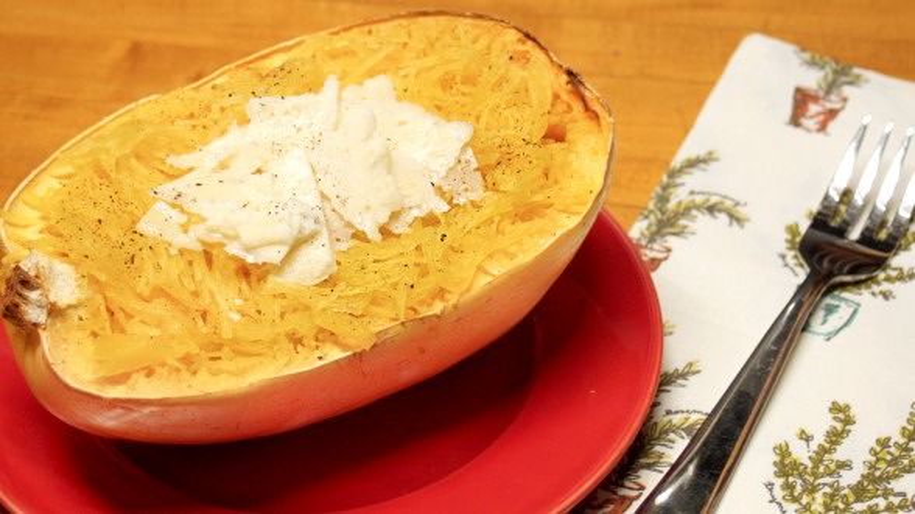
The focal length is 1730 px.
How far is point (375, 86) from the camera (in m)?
0.534
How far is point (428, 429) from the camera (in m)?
0.528
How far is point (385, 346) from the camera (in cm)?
47.8
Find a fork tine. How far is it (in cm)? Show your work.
Pixel: (865, 189)
Edge pixels: (848, 237), (890, 122)
Span in the image = √((890 - 848)² + (237 - 122)²) = 122 px
Real span ≈ 4.2 cm
Depth = focal length · real span / span in the image = 1730 · 4.2 / 122 = 59.6 cm
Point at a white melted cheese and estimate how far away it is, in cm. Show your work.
Pixel: (315, 178)
Edge pixels: (137, 225), (467, 144)
Span in the image = √((467 - 137)² + (225 - 144)²) = 340 px
Real span ≈ 9.9 cm
Depth = focal length · real span / span in the image = 1730 · 9.9 / 340 = 50.4 cm
